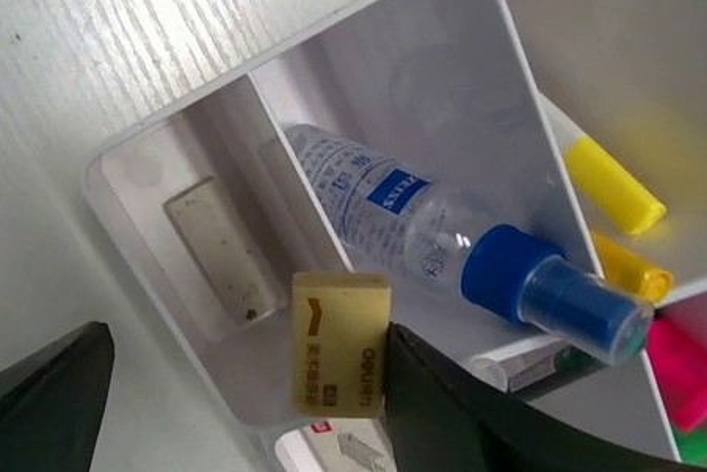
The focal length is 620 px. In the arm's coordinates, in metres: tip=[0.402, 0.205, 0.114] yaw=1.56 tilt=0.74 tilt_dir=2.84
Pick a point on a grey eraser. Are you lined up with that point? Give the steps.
Grey eraser: at (206, 251)
Spot straight below the gripper: (195, 269)
Error right in the picture ~ 0.005 m
Error up in the picture ~ 0.007 m
Picture right, in the arm's axes = (cos(yaw), sin(yaw)) = (cos(1.56), sin(1.56)) = (0.011, 1.000)
Picture up, in the arm's axes = (-sin(yaw), cos(yaw)) = (-1.000, 0.011)
Move = error right * picture right + error up * picture up = 0.005 * (0.011, 1.000) + 0.007 * (-1.000, 0.011) = (-0.007, 0.005) m
Goal = tip + move = (0.402, 0.205) + (-0.007, 0.005) = (0.395, 0.210) m
Distance to move = sqrt((-0.007)**2 + 0.005**2) = 0.009 m
Lined up (within 0.02 m)? 0.009 < 0.02, so yes
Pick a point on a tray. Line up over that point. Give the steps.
Tray: at (444, 39)
Spot straight below the gripper: (195, 269)
Error right in the picture ~ 0.050 m
Error up in the picture ~ 0.072 m
Picture right, in the arm's axes = (cos(yaw), sin(yaw)) = (cos(1.56), sin(1.56)) = (0.011, 1.000)
Picture up, in the arm's axes = (-sin(yaw), cos(yaw)) = (-1.000, 0.011)
Move = error right * picture right + error up * picture up = 0.050 * (0.011, 1.000) + 0.072 * (-1.000, 0.011) = (-0.071, 0.051) m
Goal = tip + move = (0.402, 0.205) + (-0.071, 0.051) = (0.331, 0.256) m
Distance to move = sqrt((-0.071)**2 + 0.051**2) = 0.087 m
Lined up before the move (within 0.02 m)? 0.087 >= 0.02, so no
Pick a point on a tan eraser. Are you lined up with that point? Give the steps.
Tan eraser: at (339, 341)
Spot straight below the gripper: (195, 269)
Error right in the picture ~ 0.020 m
Error up in the picture ~ 0.001 m
Picture right, in the arm's axes = (cos(yaw), sin(yaw)) = (cos(1.56), sin(1.56)) = (0.011, 1.000)
Picture up, in the arm's axes = (-sin(yaw), cos(yaw)) = (-1.000, 0.011)
Move = error right * picture right + error up * picture up = 0.020 * (0.011, 1.000) + 0.001 * (-1.000, 0.011) = (-0.001, 0.020) m
Goal = tip + move = (0.402, 0.205) + (-0.001, 0.020) = (0.401, 0.225) m
Distance to move = sqrt((-0.001)**2 + 0.020**2) = 0.02002 m
Lined up (within 0.02 m)? 0.02002 >= 0.02, so no
